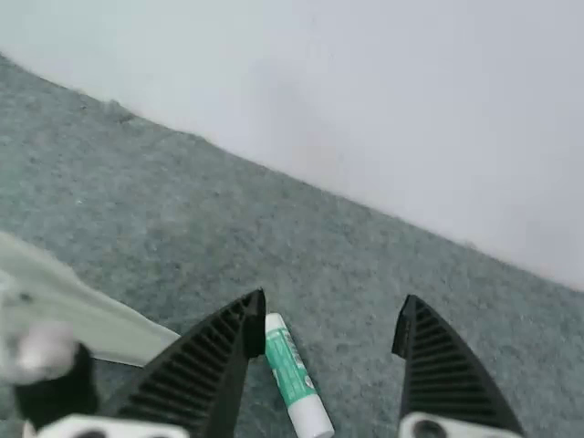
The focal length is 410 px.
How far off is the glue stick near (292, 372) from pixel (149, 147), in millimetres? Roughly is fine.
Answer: 282 millimetres
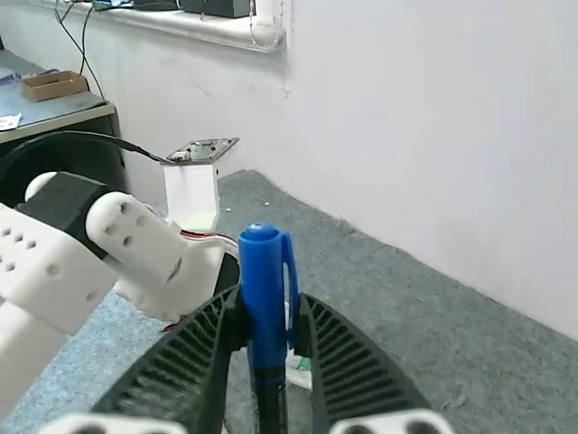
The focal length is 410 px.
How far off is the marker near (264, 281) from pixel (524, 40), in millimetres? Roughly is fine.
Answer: 394 millimetres
